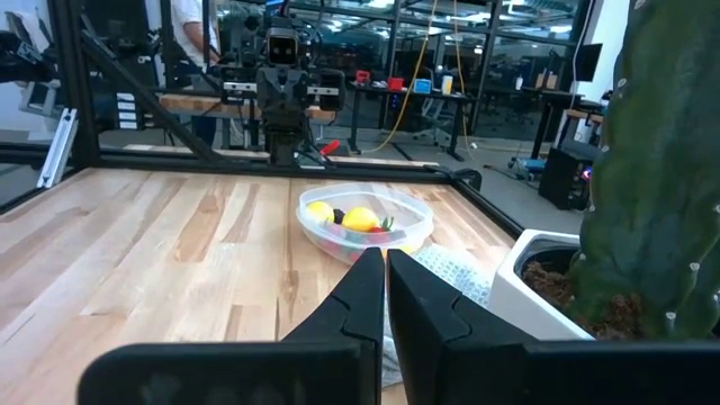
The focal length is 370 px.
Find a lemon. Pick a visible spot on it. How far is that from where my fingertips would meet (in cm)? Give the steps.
Where the fingertips would meet: at (393, 263), depth: about 10.9 cm
Lemon: at (361, 219), depth: about 49.6 cm
Ahead = object depth - fingertip depth = 49.6 - 10.9 = 38.7 cm
Right of the fingertips: about -0.5 cm
Down from the fingertips: about 0.7 cm
Total distance = sqrt(ahead^2 + right^2 + down^2) = sqrt(38.7^2 + (-0.5)^2 + 0.7^2) = 38.7 cm
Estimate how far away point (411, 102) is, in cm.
479.5
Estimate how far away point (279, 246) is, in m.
0.48
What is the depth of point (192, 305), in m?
0.35
